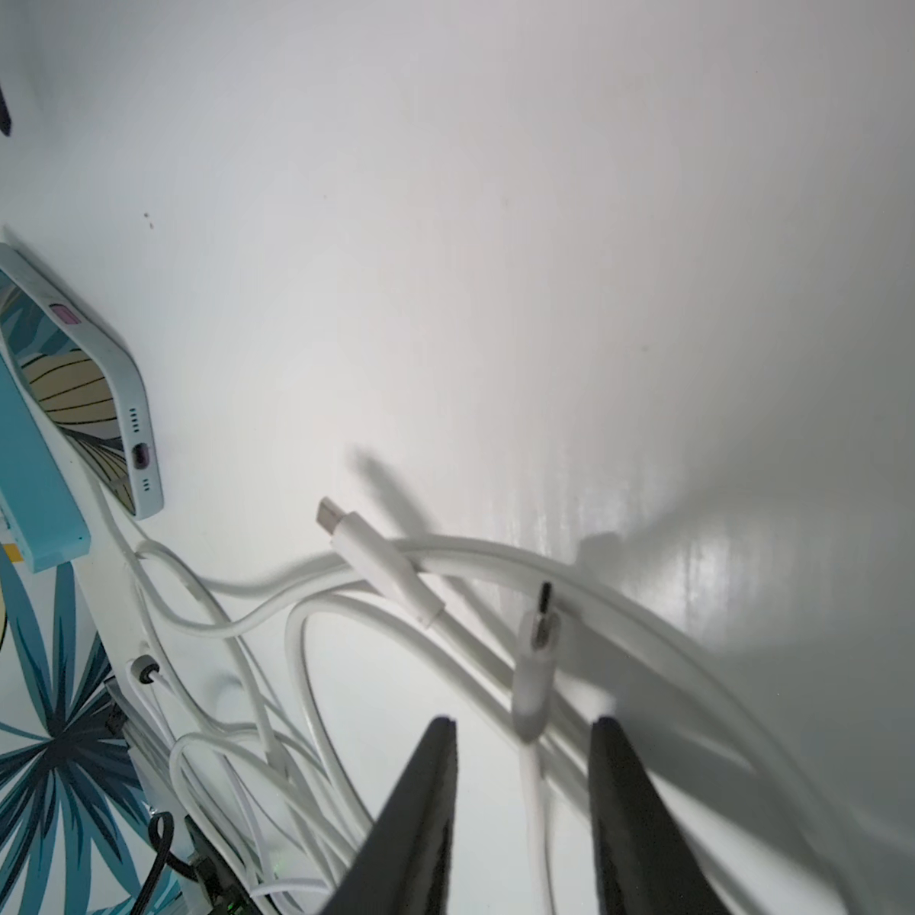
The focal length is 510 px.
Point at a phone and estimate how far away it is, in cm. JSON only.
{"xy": [82, 379], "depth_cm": 20.9}
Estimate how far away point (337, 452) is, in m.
0.12
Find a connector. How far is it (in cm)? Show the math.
Location: (534, 672)
Edge pixels: (526, 743), (543, 583)
Span in the image = √((543 - 526)² + (743 - 583)²) = 161 px
Real span ≈ 2.8 cm
Distance = focal length · real span / span in the image = 510 · 2.8 / 161 = 8.9 cm
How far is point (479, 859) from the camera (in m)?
0.14
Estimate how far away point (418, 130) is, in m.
0.08
